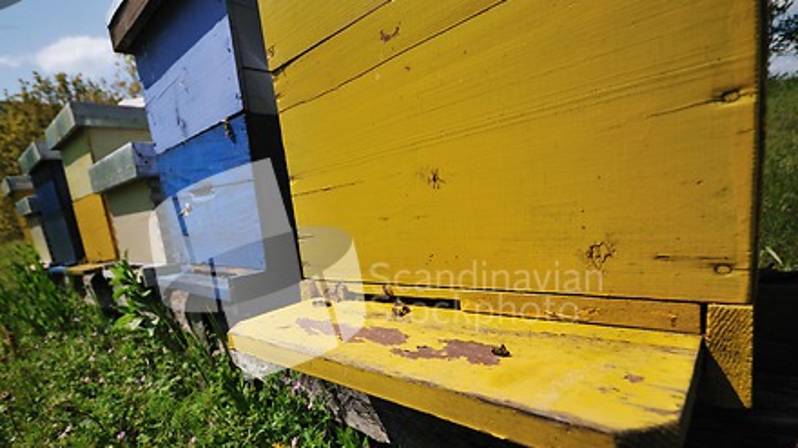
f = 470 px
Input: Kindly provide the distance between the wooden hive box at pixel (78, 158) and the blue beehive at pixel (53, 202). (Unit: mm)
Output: About 603 mm
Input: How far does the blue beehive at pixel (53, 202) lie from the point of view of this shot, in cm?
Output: About 211.1 cm
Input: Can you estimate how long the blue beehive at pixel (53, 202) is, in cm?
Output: About 57.2 cm
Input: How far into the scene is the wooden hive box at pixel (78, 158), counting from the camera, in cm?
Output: About 166.2 cm
